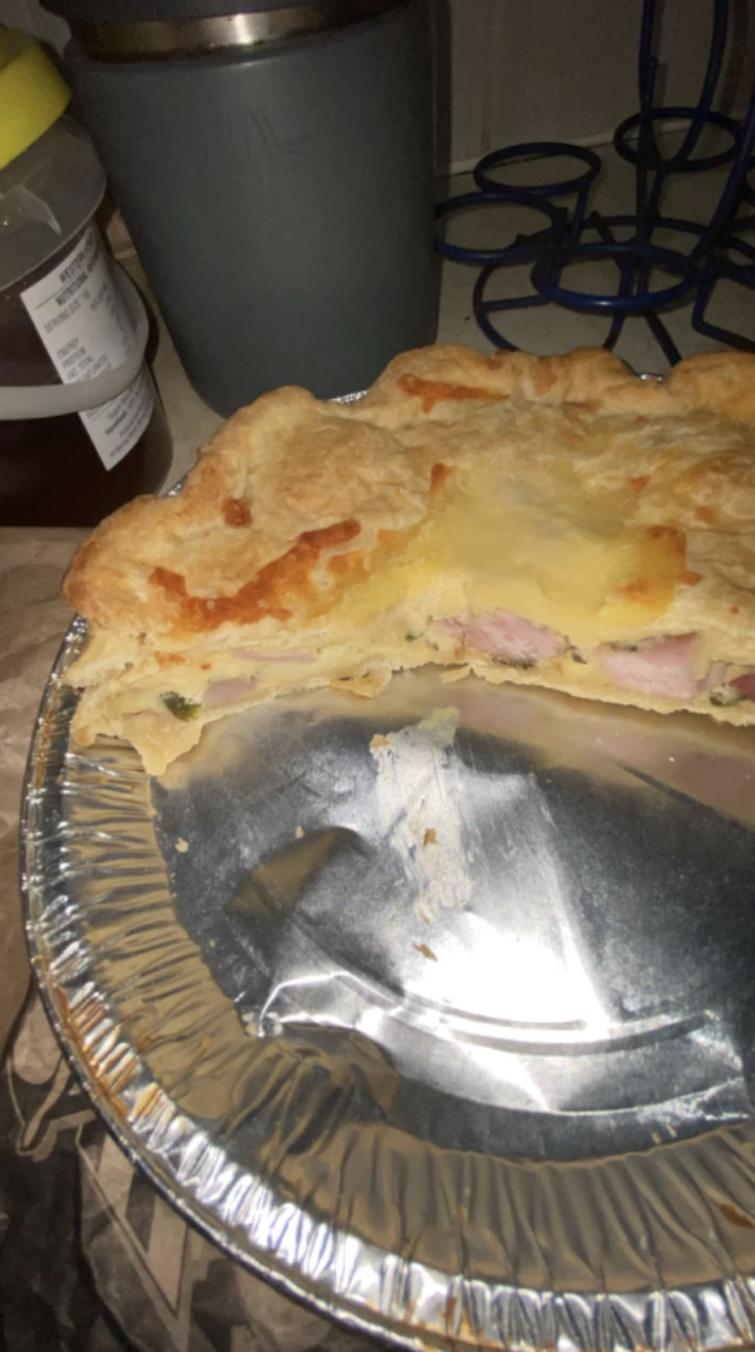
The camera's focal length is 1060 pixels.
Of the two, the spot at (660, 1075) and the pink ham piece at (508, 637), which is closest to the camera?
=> the spot at (660, 1075)
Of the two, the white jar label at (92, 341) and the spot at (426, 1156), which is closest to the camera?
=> the spot at (426, 1156)
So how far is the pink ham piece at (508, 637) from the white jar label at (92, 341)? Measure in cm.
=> 13.2 cm
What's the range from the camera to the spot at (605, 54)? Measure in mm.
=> 370 mm
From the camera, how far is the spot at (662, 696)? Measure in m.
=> 0.270 m
